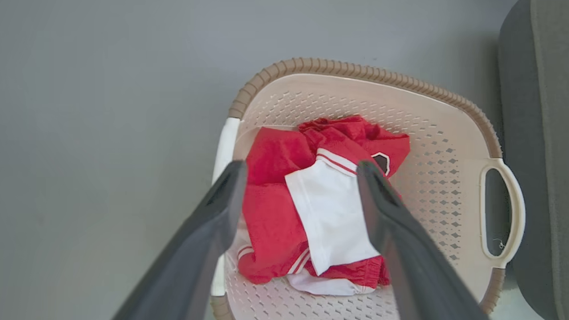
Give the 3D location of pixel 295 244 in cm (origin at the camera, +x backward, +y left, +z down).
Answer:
(-26.2, -1.0, 7.9)

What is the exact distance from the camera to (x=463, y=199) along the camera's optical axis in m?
0.279

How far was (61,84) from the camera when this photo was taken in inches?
10.26

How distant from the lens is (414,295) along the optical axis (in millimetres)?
62

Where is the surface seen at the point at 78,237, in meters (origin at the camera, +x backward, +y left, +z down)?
(-0.258, 0.193, 0.073)

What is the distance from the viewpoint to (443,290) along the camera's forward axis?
5.8cm

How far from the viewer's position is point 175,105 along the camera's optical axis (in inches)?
11.71

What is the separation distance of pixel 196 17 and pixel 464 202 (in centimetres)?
35.4

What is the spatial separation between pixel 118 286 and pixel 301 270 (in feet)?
0.584

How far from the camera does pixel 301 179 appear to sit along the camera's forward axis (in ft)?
0.890

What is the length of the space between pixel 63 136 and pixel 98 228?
94 millimetres

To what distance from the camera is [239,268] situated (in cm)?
25.7

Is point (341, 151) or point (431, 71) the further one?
point (431, 71)

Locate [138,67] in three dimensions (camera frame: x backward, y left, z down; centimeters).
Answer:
(-28.6, 15.2, -9.7)

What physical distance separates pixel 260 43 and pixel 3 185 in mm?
293

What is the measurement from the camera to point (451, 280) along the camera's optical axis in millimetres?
60

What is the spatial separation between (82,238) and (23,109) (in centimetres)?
13.1

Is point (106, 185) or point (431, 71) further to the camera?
point (431, 71)

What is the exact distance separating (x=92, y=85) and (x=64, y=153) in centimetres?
7.0

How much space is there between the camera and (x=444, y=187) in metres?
0.296
